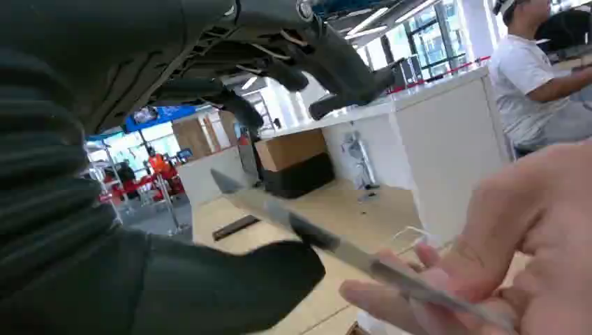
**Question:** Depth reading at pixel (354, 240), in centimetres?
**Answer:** The depth is 60.4 centimeters.

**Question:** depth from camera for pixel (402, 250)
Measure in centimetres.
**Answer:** I'd say 50.0 centimeters.

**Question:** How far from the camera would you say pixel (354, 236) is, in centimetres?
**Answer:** Its depth is about 61.8 centimeters.

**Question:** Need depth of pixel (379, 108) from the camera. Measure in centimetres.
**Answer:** I'd say 46.5 centimeters.

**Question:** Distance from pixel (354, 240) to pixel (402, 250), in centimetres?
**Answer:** That's roughly 12.1 centimeters.

